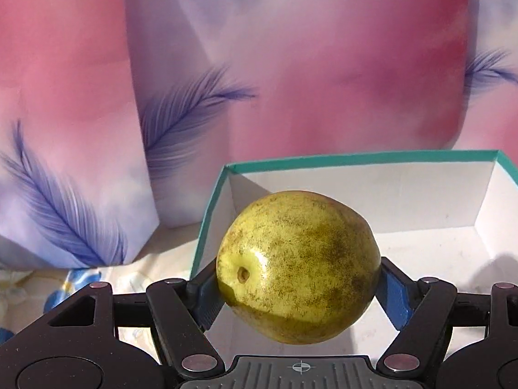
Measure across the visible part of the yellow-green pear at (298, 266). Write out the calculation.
Actual size ≈ 5.4 cm
Endpoints: (261, 332), (336, 201)
Size in the image = √((336 − 261)² + (332 − 201)²) = 151 px
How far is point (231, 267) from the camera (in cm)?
11.4
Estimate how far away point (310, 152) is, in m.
0.409
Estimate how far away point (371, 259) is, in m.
0.118
